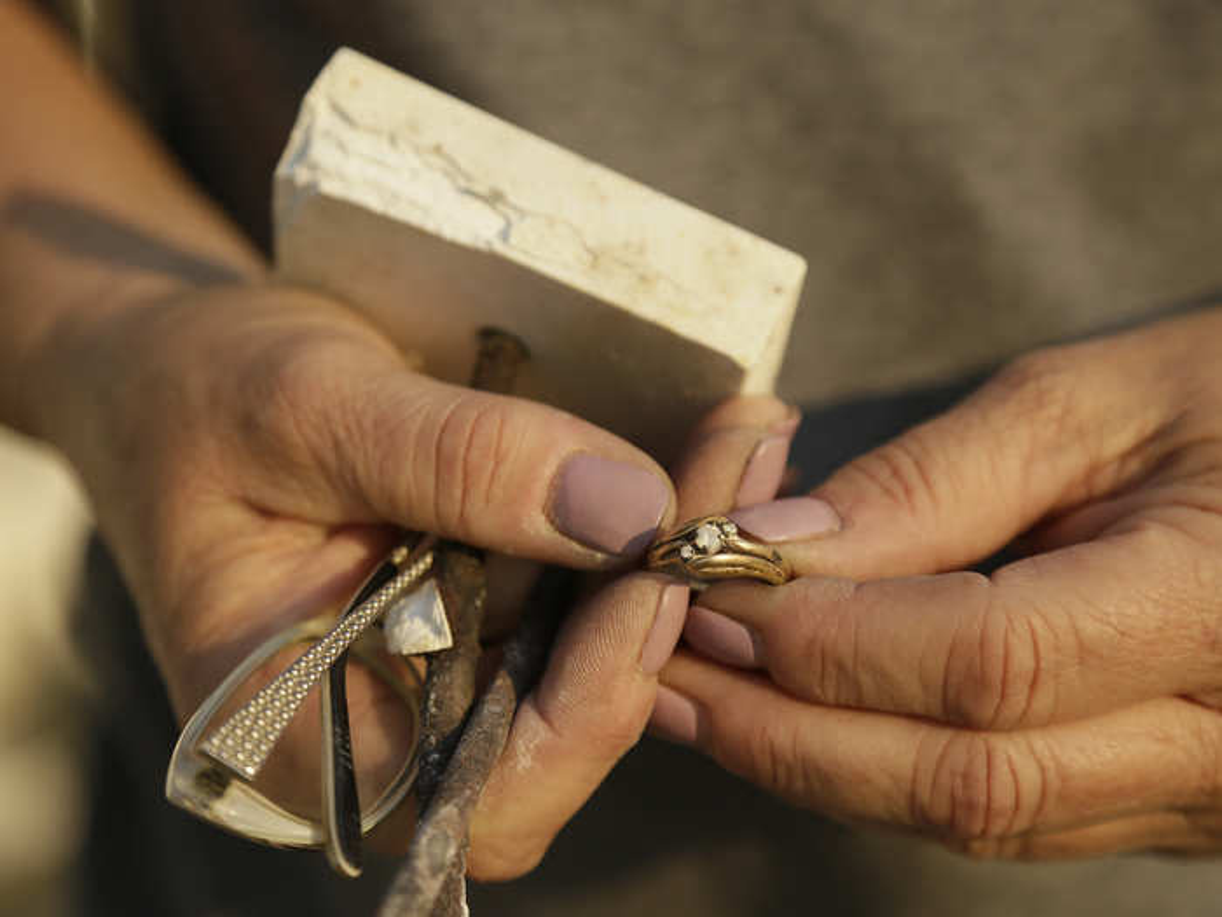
larger object (the white stone block located at (526, 254) vs the gold ring located at (716, 554)): white stone block
the metal shard - width (cm): 1.0
estimated 3D distance, the white stone block located at (526, 254) to the metal shard located at (418, 622) (cm): 5.4
camera depth of the gold ring located at (716, 554) (cm): 18.9
